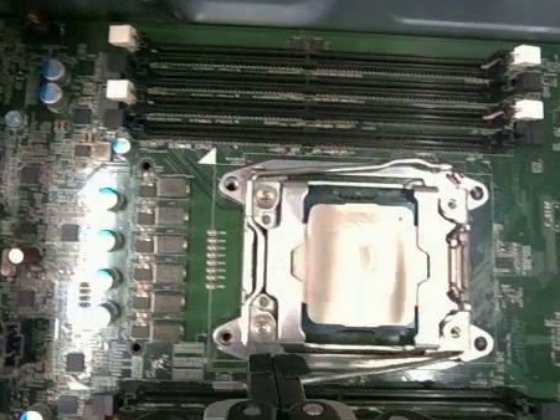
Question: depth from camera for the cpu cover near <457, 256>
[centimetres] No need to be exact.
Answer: Maybe 19 cm.

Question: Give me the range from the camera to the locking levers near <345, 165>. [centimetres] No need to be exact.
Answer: About 19 cm.

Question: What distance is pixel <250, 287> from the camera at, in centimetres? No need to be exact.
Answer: Approximately 18 cm.

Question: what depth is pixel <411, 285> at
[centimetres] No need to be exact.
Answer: Somewhere near 18 cm.

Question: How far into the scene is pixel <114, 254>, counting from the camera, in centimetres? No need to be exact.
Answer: The depth is 18 cm.

